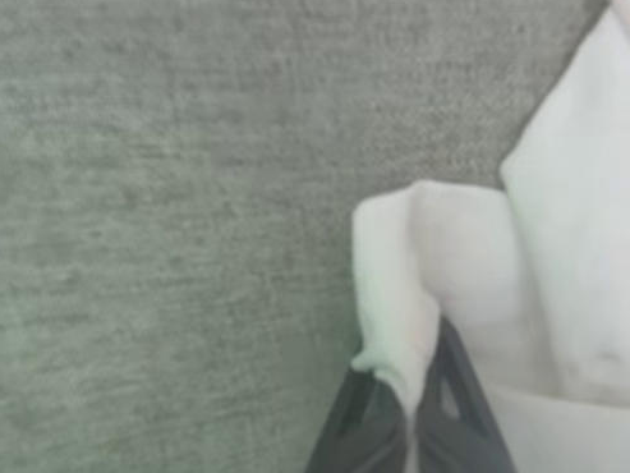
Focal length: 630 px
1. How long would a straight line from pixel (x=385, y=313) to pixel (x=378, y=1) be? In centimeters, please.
~4.1 centimeters
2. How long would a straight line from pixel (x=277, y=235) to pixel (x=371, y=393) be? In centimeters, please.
~2.5 centimeters
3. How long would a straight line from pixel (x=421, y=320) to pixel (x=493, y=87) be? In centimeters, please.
~3.4 centimeters
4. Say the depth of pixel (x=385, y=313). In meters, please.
~0.084 meters
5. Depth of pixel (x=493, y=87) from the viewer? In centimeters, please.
~8.5 centimeters
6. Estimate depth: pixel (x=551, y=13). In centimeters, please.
~8.5 centimeters
